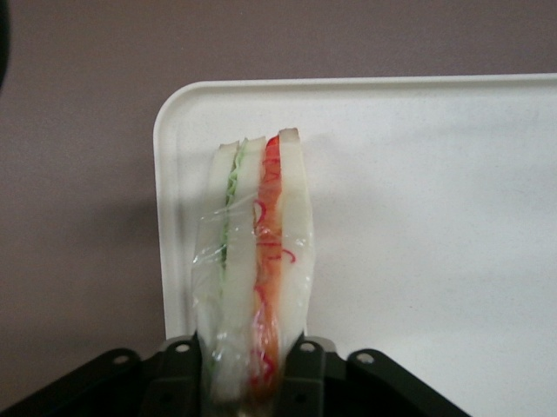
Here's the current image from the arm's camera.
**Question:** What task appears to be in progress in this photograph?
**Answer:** A gripper appears to be picking up or placing a packaged food item at a tray.

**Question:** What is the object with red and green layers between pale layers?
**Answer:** It appears to be a sandwich wrapped in clear plastic.

**Question:** Q: in the gripper frame, how should the end effector translate to align with the sandwich at pixel 257,261? No need to be exact.
**Answer:** right: 0 centimeters, up: 4 centimeters

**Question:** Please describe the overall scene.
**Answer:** A sandwich wrapped in clear plastic is seen between the black fingers of a gripper at the bottom of the view. Behind it is a white tray with a raised rim and rounded corner, which otherwise appears empty. The tray rests on a plain brownish-grey surface.

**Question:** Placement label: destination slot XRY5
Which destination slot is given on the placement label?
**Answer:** Slot XRY5

